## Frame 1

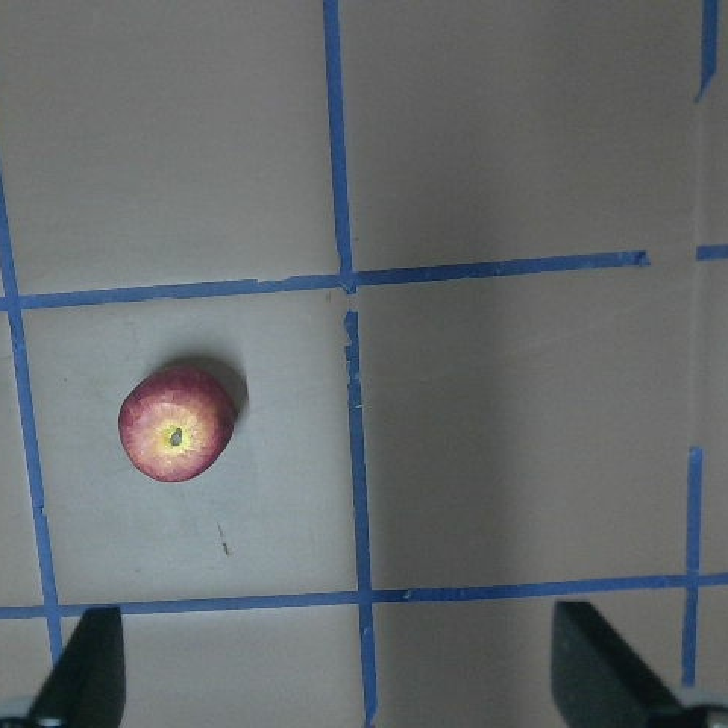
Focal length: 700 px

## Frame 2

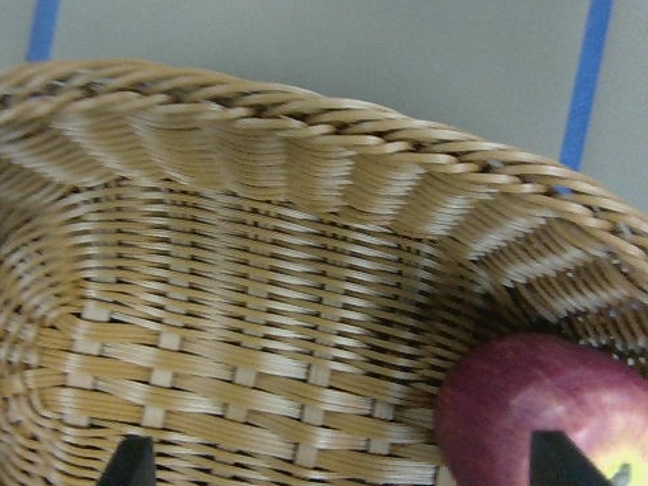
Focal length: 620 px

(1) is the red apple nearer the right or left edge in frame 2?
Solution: Right.
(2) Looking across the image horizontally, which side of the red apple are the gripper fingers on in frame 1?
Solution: Right.
